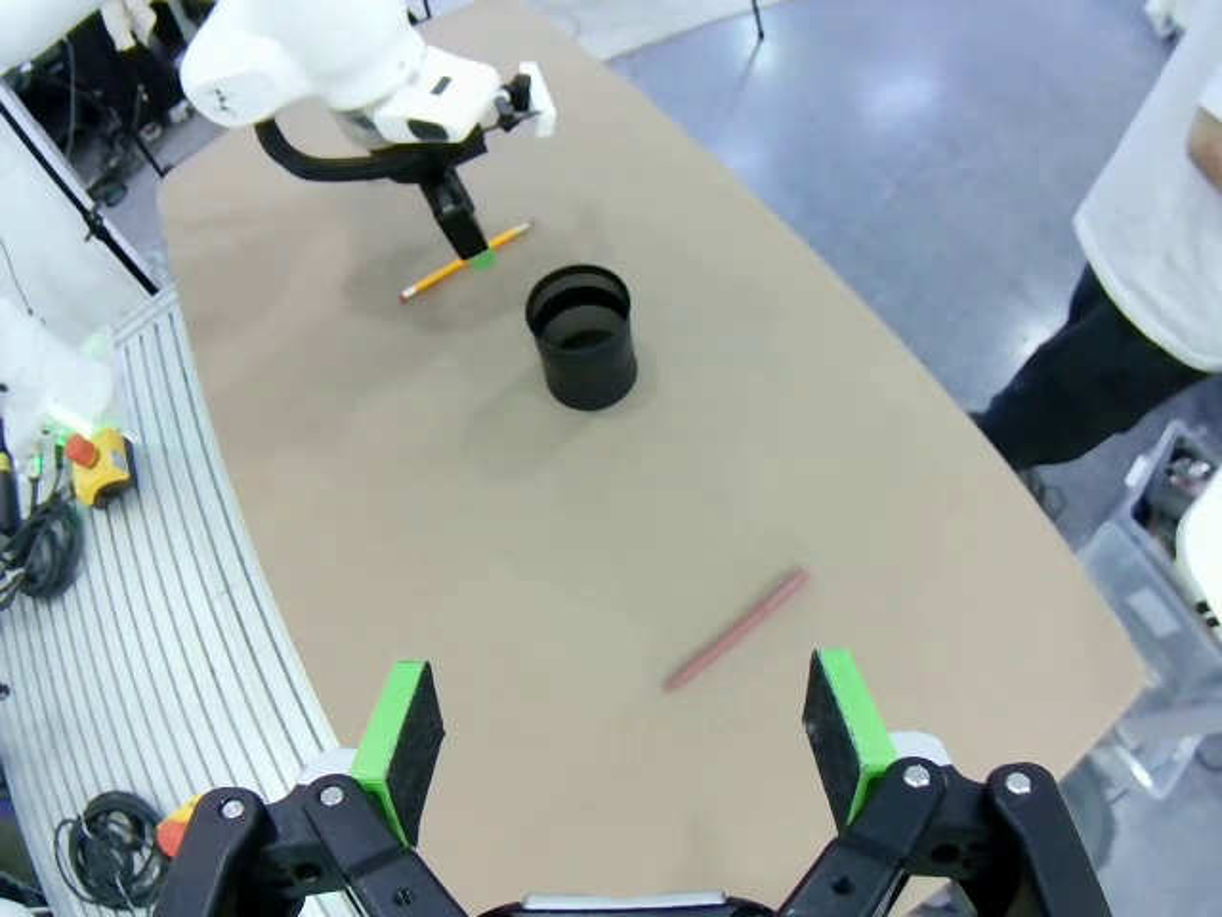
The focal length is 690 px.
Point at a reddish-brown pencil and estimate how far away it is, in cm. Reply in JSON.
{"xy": [736, 631], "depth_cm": 51.1}
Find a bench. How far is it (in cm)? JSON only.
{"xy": [382, 497], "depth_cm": 58.4}
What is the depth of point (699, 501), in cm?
55.7
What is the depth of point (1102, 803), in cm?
112.6
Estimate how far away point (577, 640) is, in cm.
52.5
